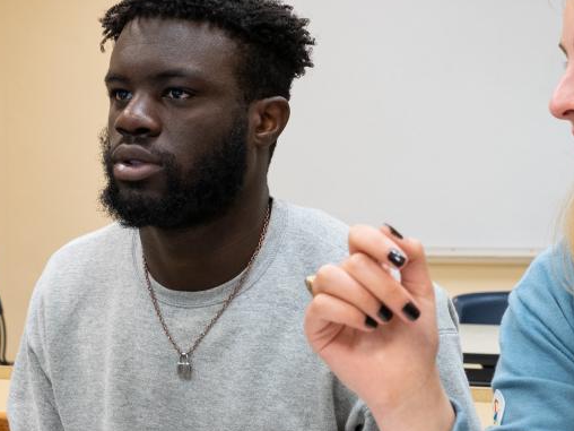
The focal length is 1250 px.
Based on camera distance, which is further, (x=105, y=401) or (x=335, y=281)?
(x=105, y=401)

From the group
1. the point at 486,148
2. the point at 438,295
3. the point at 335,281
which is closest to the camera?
the point at 335,281

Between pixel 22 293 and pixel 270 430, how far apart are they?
3.81m

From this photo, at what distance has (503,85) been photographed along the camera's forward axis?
419cm

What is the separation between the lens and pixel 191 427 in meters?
1.49

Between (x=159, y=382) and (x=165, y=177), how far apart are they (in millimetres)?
250

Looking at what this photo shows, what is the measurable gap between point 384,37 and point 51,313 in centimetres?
294

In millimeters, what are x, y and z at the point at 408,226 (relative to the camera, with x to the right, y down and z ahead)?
(426, 39, 4350)

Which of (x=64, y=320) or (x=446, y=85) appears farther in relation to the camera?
(x=446, y=85)

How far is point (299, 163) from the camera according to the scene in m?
4.54

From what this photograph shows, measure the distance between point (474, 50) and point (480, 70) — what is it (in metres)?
0.07

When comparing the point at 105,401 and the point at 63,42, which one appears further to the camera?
the point at 63,42

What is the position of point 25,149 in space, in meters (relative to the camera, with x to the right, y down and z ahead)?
(-1.04, -0.26, 5.08)

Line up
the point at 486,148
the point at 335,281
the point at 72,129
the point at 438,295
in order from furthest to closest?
the point at 72,129 → the point at 486,148 → the point at 438,295 → the point at 335,281

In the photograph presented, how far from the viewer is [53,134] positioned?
5.02 meters

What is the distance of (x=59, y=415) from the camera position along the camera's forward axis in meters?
1.58

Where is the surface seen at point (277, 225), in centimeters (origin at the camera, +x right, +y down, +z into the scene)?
(-1, 1, 159)

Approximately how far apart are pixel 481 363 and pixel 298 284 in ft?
3.54

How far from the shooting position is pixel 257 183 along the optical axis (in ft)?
5.26

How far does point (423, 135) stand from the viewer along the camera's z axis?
14.2ft

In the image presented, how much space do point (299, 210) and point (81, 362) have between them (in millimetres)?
337

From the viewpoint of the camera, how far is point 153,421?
4.93 ft

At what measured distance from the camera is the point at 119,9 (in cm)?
166
